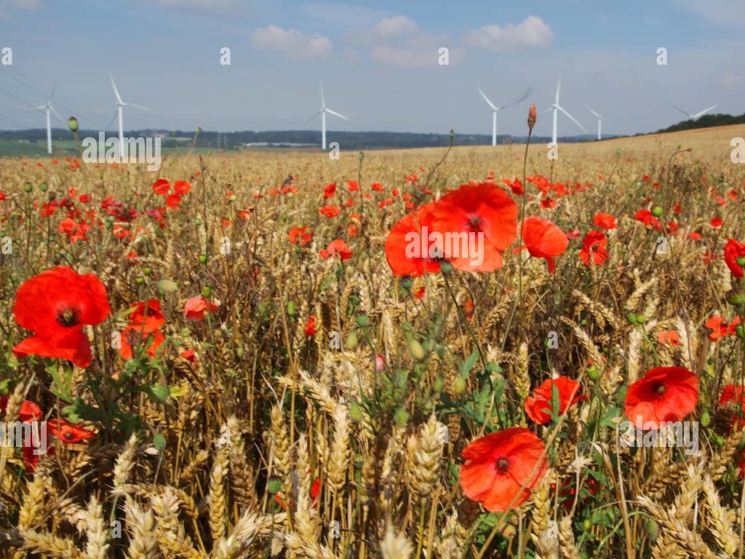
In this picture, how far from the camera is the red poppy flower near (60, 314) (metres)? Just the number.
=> 0.597
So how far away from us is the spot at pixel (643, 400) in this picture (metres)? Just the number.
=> 0.641
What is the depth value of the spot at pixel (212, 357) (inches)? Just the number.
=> 31.6
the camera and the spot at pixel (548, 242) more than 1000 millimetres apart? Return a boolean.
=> false
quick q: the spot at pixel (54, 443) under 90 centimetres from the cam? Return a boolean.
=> true
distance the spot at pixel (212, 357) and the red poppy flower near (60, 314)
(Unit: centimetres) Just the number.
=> 22.2
